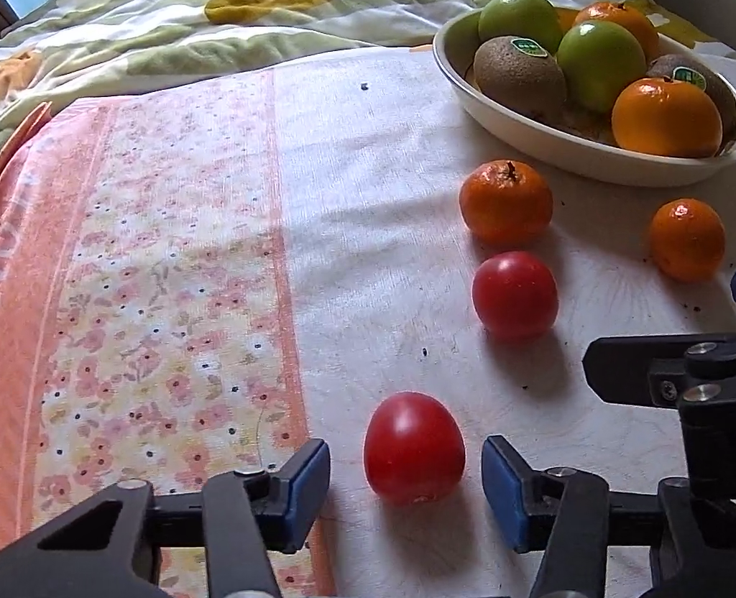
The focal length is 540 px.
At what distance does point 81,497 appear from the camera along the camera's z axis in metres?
0.163

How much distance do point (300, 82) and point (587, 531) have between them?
0.322 m

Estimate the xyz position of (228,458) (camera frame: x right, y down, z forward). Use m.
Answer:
(-0.048, 0.053, 0.173)

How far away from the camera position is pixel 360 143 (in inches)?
11.10

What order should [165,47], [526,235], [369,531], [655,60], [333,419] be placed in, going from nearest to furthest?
[369,531] → [333,419] → [526,235] → [655,60] → [165,47]

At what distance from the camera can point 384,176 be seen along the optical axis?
10.30 inches

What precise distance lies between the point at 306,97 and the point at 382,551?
0.868 ft

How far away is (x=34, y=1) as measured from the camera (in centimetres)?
117.8

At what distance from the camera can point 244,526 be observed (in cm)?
8.2

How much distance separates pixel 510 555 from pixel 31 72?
1.040 meters

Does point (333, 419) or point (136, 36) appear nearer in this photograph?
point (333, 419)

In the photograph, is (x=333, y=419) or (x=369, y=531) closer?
(x=369, y=531)

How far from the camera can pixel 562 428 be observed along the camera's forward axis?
17.3 cm

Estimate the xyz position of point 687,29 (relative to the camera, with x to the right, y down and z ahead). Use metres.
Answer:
(0.562, -0.500, 0.751)

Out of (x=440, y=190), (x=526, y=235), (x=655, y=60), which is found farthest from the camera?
(x=655, y=60)

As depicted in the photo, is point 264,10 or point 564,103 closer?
point 564,103

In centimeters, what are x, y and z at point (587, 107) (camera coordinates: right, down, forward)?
(12.2, -11.1, 27.3)

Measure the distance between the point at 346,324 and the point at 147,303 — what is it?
0.088 metres

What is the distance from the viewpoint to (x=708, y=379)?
0.301 ft

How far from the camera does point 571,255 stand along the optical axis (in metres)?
0.224

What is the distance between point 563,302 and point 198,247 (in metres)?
0.160

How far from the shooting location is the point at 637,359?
0.402ft

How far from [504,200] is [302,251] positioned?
0.287 ft
